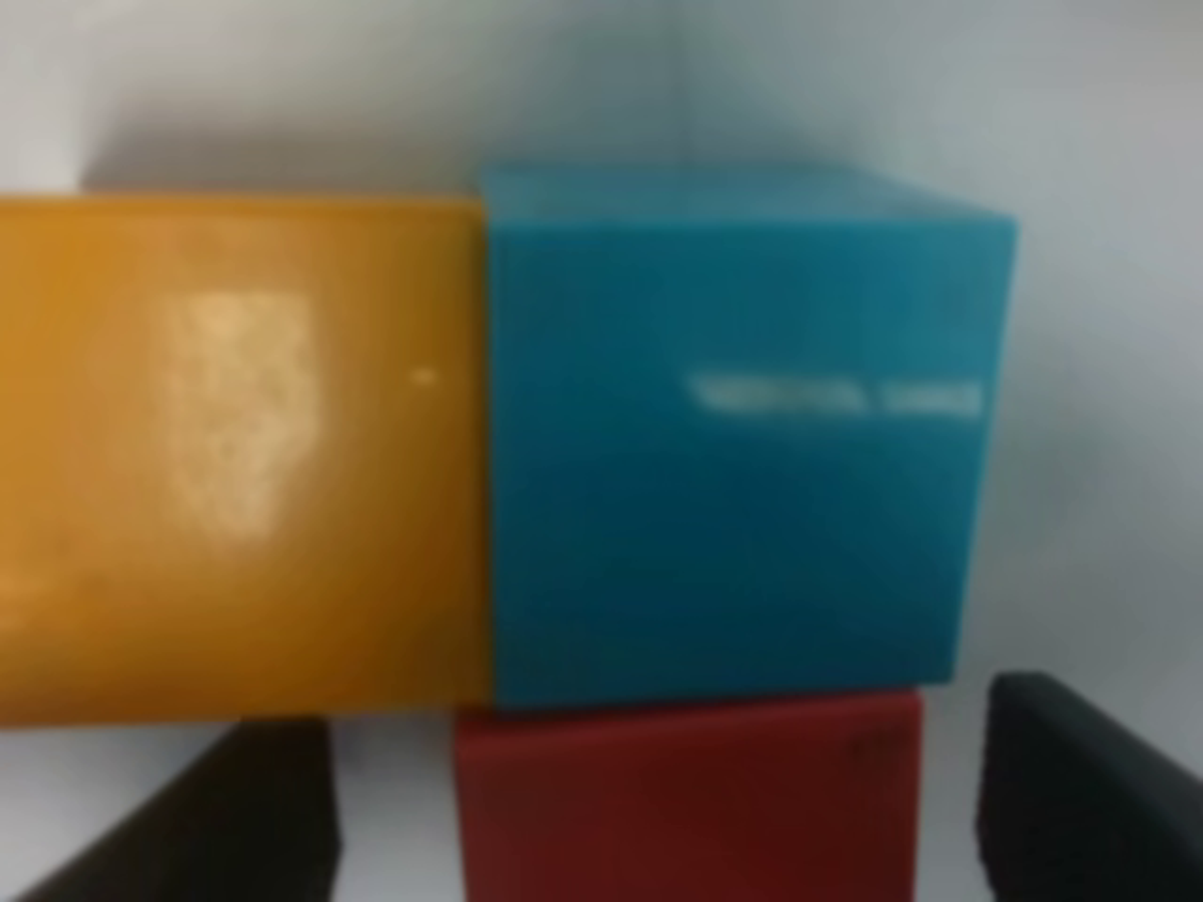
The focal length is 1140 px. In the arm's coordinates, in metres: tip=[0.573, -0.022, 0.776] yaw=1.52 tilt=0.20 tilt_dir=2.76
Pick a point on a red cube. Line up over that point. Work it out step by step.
Red cube: at (685, 799)
Spot straight below the gripper: (629, 737)
Error right in the image ~ 0.003 m
Error up in the image ~ 0.003 m
Image right, in the arm's axes = (cos(yaw), sin(yaw)) = (cos(1.52), sin(1.52)) = (0.051, 0.999)
Image up, in the arm's axes = (-sin(yaw), cos(yaw)) = (-0.999, 0.051)
Move = error right * image right + error up * image up = 0.003 * (0.051, 0.999) + 0.003 * (-0.999, 0.051) = (-0.003, 0.003) m
Goal = tip + move = (0.573, -0.022) + (-0.003, 0.003) = (0.570, -0.019) m
Length of the move = sqrt((-0.003)**2 + 0.003**2) = 0.004 m
Lined up before moving (within 0.02 m)? 0.004 < 0.02, so yes
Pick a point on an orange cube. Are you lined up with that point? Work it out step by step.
Orange cube: at (224, 451)
Spot straight below the gripper: (629, 737)
Error right in the image ~ -0.035 m
Error up in the image ~ 0.035 m
Image right, in the arm's axes = (cos(yaw), sin(yaw)) = (cos(1.52), sin(1.52)) = (0.051, 0.999)
Image up, in the arm's axes = (-sin(yaw), cos(yaw)) = (-0.999, 0.051)
Move = error right * image right + error up * image up = -0.035 * (0.051, 0.999) + 0.035 * (-0.999, 0.051) = (-0.037, -0.033) m
Goal = tip + move = (0.573, -0.022) + (-0.037, -0.033) = (0.536, -0.055) m
Length of the move = sqrt((-0.037)**2 + (-0.033)**2) = 0.050 m
Lined up (within 0.02 m)? 0.050 >= 0.02, so no
